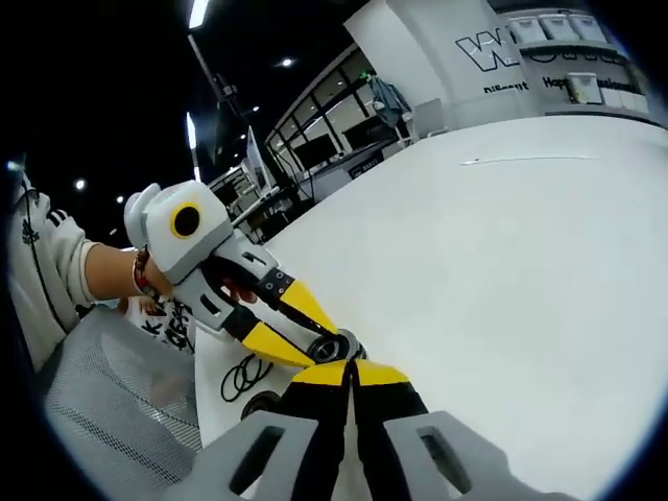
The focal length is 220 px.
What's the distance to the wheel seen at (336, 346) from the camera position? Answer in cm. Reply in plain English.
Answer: The range from the camera to the wheel seen at (336, 346) is 13.7 centimeters.
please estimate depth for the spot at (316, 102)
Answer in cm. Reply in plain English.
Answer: The range from the camera to the spot at (316, 102) is 350.2 centimeters.
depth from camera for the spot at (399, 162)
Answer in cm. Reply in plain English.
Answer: Looking through the camera, the spot at (399, 162) is about 66.6 centimeters away.
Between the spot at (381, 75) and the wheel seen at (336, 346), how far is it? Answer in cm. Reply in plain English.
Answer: The estimated distance from the spot at (381, 75) to the wheel seen at (336, 346) is 269.6 centimeters.
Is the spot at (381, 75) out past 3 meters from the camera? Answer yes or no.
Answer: No
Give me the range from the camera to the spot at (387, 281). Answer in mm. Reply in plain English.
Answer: Measured from the camera, the spot at (387, 281) is 201 millimeters away.
